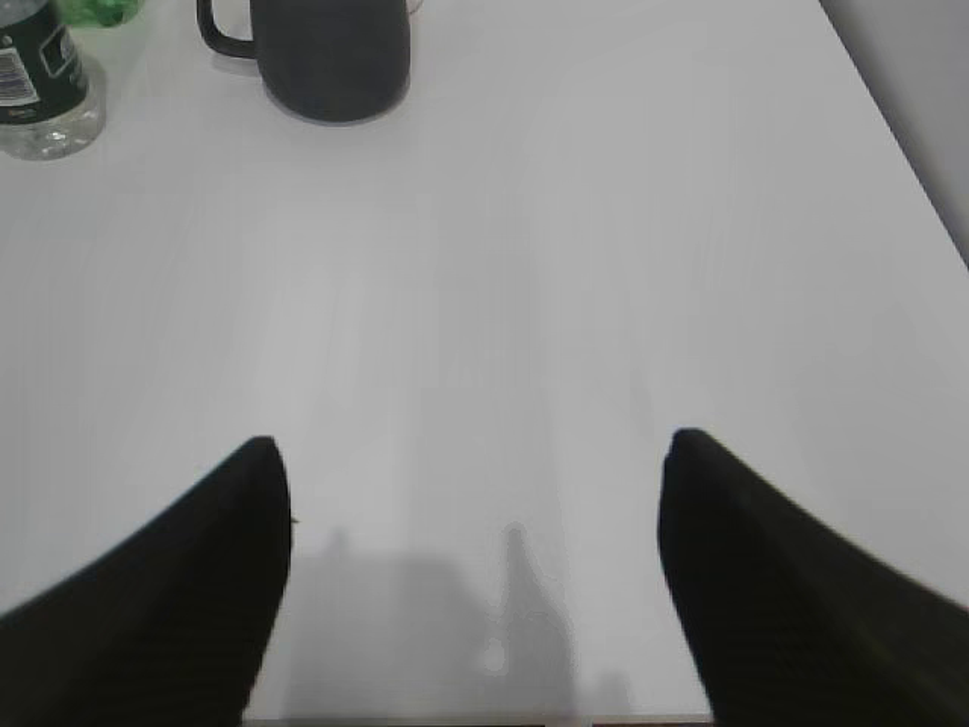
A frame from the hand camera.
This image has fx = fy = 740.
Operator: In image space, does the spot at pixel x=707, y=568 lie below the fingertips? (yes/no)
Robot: Yes.
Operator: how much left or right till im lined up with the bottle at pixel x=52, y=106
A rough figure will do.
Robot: Left: 21 cm.
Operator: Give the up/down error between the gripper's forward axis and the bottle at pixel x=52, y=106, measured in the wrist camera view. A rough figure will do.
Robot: Up: 2 cm.
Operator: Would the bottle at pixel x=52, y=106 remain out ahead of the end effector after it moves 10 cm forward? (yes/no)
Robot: Yes.
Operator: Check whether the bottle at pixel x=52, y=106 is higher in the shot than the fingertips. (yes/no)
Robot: Yes.
